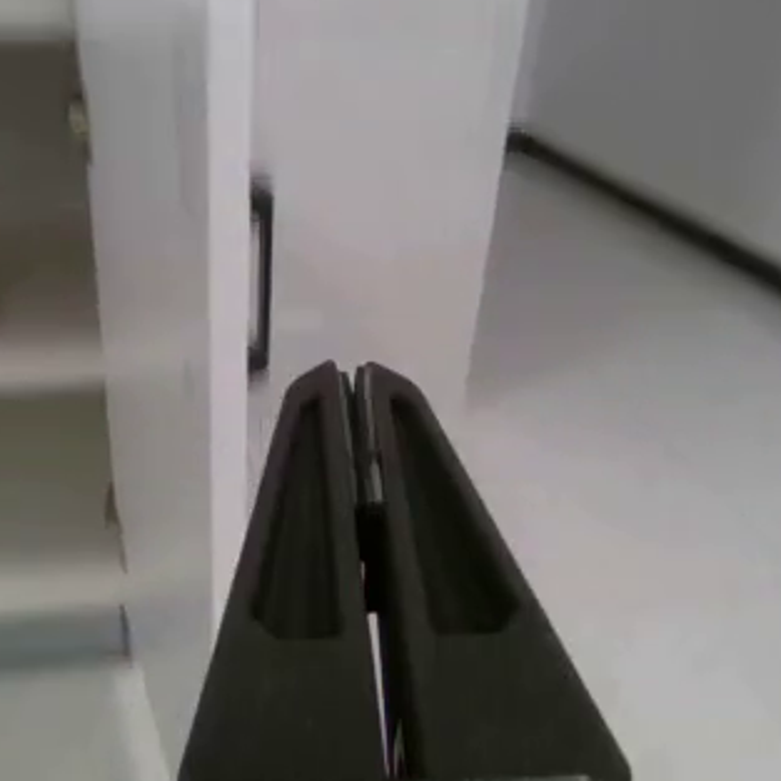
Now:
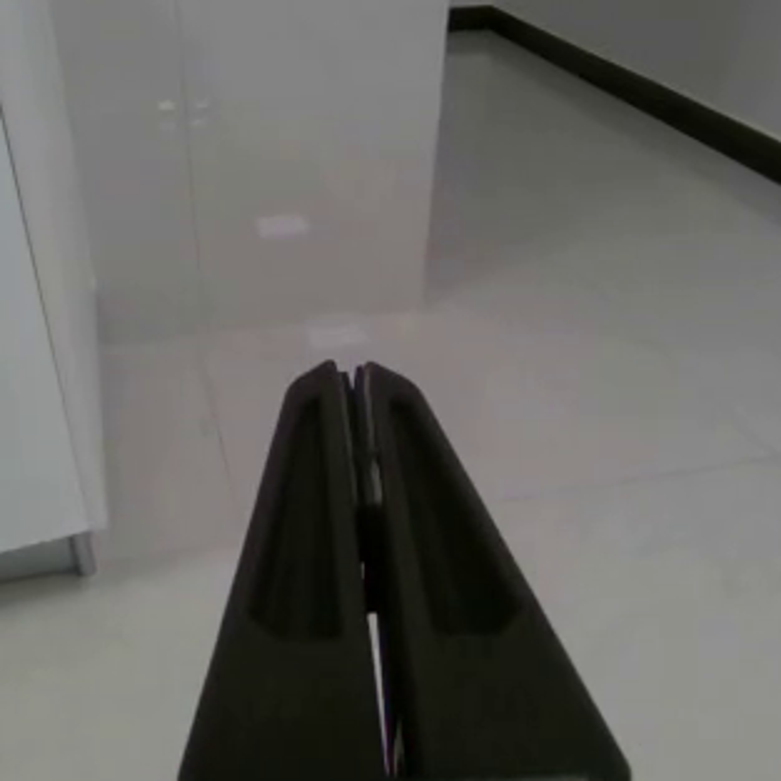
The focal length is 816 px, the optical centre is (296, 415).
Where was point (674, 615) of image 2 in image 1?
[721, 744]
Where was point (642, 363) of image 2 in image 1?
[680, 484]
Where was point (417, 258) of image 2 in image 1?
[462, 366]
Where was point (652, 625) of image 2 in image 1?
[698, 753]
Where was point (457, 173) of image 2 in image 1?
[497, 285]
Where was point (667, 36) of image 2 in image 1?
[698, 170]
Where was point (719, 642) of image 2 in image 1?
[767, 776]
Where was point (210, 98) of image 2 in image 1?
[280, 204]
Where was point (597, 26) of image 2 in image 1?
[630, 155]
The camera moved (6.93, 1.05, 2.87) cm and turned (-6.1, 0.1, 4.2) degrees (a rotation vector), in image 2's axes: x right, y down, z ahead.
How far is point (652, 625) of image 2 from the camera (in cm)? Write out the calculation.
In image 1: (698, 753)
Lens distortion: small
Without the rotation = (698, 753) rotated by (6.1, -0.1, -4.2) degrees = (702, 626)
Parallax in x = 702 - 652 = 50 px
Pixels from centre = 702 - 296 = 406 px
Depth = (focal length * move right - pixels from centre * move ahead) / parallax = (816 * 6.93 - 406 * 2.87) / 50 = (5654.88 - 1165.22) / 50 = 4489.66 / 50 = 89.8 cm
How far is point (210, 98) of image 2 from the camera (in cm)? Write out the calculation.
In image 1: (280, 204)
Lens distortion: small
Without the rotation = (280, 204) rotated by (6.1, -0.1, -4.2) degrees = (259, 110)
Parallax in x = 259 - 210 = 49 px
Pixels from centre = 259 - 296 = -37 px
Depth = (focal length * move right - pixels from centre * move ahead) / parallax = (816 * 6.93 - (-37) * 2.87) / 49 = (5654.88 - (-106.19)) / 49 = 5761.07 / 49 = 117.6 cm
